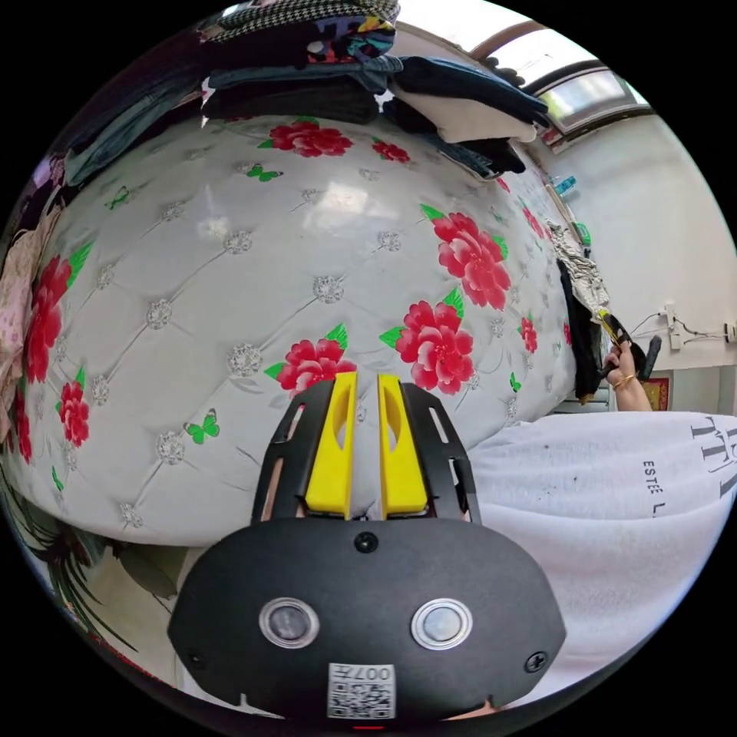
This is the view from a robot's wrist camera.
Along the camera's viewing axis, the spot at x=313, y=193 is 9 in out.
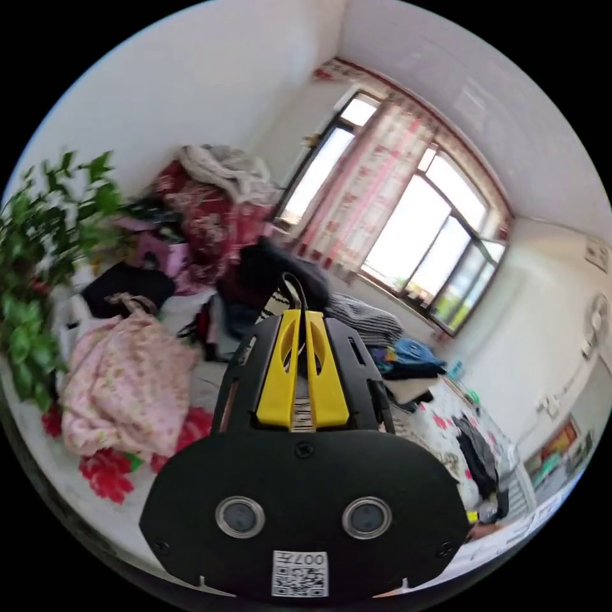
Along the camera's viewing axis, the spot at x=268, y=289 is 21 in out.
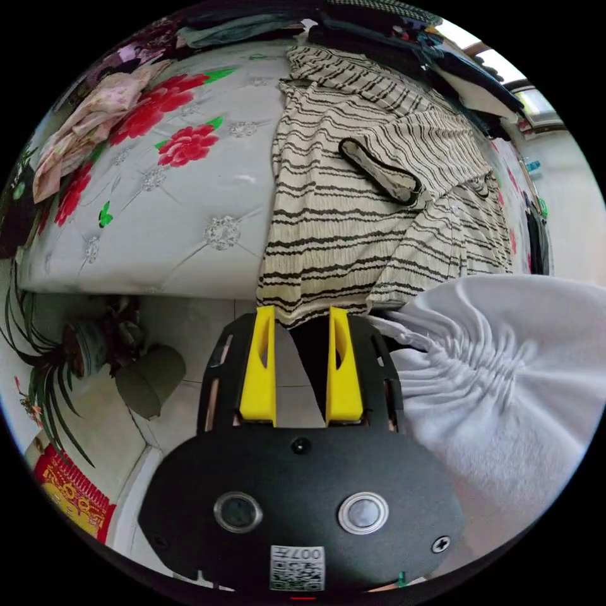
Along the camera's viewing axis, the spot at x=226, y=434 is 2 in out.
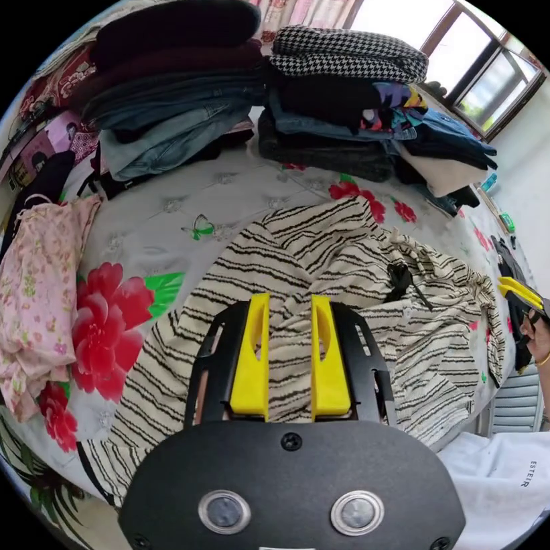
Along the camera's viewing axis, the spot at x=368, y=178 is 17 in out.
